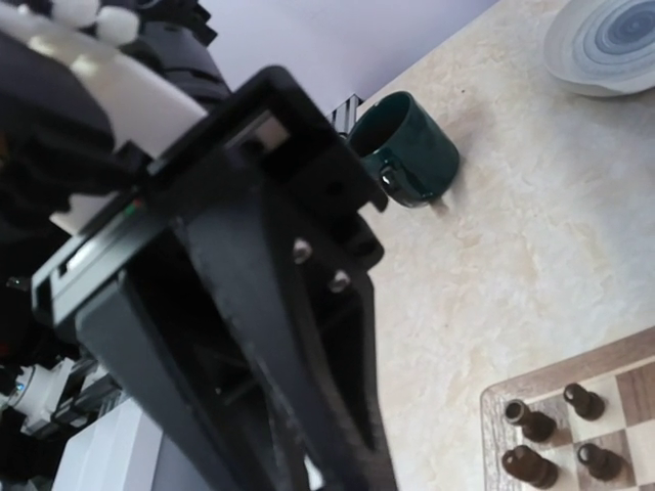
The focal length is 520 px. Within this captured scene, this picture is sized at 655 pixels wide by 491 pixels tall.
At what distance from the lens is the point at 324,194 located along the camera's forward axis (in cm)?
13.9

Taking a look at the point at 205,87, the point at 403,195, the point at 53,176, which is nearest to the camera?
the point at 53,176

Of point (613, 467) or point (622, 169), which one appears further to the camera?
point (622, 169)

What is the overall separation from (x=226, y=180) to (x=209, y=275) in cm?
2.1

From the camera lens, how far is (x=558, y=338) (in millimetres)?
325

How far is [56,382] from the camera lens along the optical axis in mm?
893

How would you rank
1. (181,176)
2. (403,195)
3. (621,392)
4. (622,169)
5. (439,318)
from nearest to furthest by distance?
(181,176) < (621,392) < (622,169) < (439,318) < (403,195)

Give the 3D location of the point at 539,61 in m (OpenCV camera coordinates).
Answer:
(0.229, -0.194, 0.510)

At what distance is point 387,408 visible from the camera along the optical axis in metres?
0.401

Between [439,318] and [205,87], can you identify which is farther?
[439,318]

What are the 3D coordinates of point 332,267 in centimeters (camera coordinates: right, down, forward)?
(0.2, 0.6, 13.4)

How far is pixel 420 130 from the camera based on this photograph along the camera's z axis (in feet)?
1.552

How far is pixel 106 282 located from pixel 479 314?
1.045 ft

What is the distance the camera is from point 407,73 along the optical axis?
2.402 ft

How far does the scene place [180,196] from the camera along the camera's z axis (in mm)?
119

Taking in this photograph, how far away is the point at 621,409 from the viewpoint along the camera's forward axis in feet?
0.797

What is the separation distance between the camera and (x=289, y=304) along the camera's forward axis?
0.102m

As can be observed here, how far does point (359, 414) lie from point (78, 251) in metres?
0.087

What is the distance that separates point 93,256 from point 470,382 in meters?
0.297

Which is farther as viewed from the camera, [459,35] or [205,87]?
[459,35]

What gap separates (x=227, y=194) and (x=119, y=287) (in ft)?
0.113

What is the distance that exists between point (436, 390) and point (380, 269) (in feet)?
0.541

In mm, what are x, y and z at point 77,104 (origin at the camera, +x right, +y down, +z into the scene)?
(-45, -26, 88)
